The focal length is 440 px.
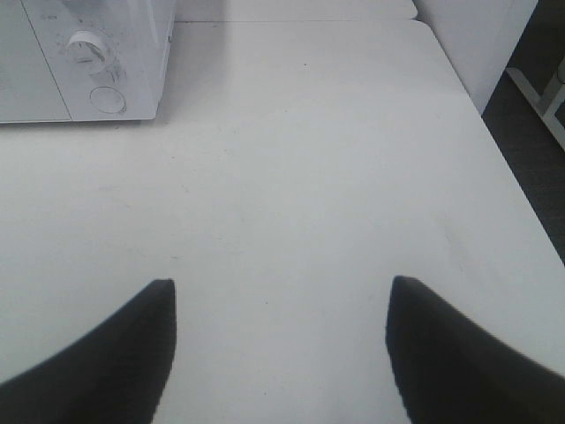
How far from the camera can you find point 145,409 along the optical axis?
9.5cm

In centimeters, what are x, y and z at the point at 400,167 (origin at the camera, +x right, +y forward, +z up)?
(13.3, 49.7, 3.1)

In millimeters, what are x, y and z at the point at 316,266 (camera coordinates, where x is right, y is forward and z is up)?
(32, 409, -66)

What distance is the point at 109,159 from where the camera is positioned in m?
0.490

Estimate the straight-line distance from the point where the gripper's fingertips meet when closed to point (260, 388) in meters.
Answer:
0.249

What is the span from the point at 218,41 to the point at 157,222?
1.082 ft

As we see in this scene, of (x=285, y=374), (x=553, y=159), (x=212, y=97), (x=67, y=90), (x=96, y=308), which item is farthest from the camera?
(x=553, y=159)

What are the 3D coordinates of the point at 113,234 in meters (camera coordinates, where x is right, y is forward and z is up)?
(-0.162, 0.426, -0.038)

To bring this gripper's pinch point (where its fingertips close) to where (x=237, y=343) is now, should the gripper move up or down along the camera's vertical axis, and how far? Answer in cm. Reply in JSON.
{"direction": "down", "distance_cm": 9.0}

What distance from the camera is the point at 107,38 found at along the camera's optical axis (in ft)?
1.404

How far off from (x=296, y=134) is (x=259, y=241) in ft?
0.521

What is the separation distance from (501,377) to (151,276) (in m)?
0.364

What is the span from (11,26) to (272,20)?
0.383 m

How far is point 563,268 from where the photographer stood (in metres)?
0.419

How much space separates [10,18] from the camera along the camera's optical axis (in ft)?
1.335

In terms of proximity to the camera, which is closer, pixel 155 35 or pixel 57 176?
pixel 57 176

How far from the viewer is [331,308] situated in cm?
38.3

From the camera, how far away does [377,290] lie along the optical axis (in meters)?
0.396

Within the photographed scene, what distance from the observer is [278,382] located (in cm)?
34.3

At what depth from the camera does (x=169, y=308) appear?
0.360ft

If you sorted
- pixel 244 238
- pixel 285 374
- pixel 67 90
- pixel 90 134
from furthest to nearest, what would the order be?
pixel 90 134, pixel 67 90, pixel 244 238, pixel 285 374

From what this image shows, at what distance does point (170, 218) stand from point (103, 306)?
0.103 metres

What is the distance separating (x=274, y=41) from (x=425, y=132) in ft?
0.868

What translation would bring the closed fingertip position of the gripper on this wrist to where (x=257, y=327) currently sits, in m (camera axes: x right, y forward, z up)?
(-0.021, 0.250, -0.079)

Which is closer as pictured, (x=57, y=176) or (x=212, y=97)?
(x=57, y=176)

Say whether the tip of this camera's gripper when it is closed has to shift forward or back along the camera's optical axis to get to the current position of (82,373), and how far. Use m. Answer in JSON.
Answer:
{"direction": "back", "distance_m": 0.047}

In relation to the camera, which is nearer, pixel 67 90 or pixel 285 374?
pixel 285 374
